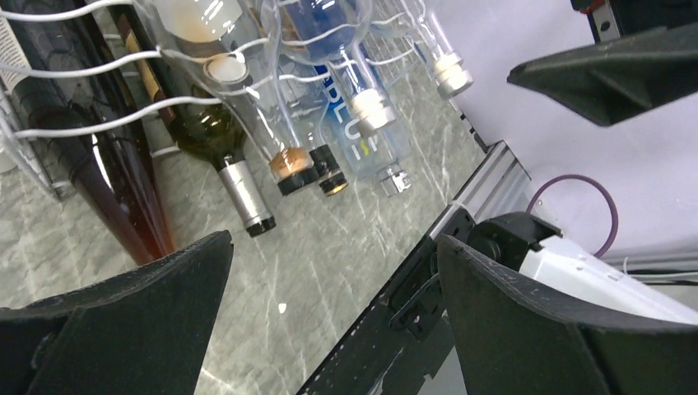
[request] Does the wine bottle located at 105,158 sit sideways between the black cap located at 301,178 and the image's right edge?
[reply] no
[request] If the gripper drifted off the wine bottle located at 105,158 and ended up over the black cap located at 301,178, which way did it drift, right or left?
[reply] right
